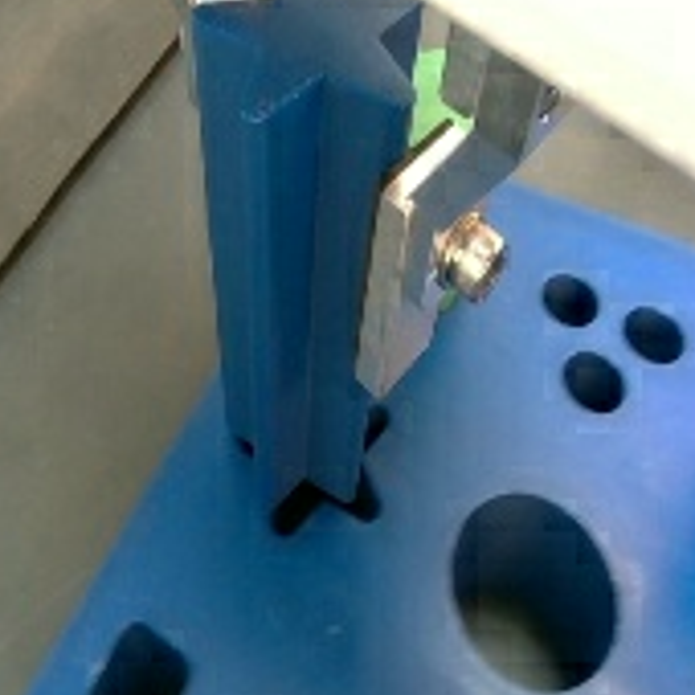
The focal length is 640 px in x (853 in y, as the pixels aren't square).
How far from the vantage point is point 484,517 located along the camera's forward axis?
0.190 meters

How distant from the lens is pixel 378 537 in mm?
180

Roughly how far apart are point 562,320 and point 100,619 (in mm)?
175

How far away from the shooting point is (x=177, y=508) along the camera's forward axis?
18.4 cm

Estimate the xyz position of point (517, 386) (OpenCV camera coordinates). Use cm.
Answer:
(5.2, 0.9, 20.8)

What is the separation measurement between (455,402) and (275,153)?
0.337 feet

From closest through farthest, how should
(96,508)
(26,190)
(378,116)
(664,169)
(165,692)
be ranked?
(378,116), (165,692), (96,508), (26,190), (664,169)

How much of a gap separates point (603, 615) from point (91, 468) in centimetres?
18.7

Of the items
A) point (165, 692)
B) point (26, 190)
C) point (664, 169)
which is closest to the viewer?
point (165, 692)

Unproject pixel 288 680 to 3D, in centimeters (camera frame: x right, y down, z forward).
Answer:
(-1.5, 6.4, 15.9)

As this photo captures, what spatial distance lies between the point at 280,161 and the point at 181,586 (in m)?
0.096

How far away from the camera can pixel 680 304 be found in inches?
8.88

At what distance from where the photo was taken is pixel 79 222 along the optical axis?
12.69 inches

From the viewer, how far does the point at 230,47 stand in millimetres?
127

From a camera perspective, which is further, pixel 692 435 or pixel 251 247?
pixel 692 435

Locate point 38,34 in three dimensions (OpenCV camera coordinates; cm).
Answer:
(-16.4, -12.5, 33.1)

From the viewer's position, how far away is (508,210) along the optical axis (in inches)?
9.82

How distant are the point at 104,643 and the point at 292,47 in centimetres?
12.3

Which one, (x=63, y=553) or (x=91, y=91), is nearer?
(x=63, y=553)

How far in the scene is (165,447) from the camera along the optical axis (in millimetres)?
254

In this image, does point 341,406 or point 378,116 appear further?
point 341,406

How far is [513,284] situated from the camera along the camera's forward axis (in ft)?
0.755
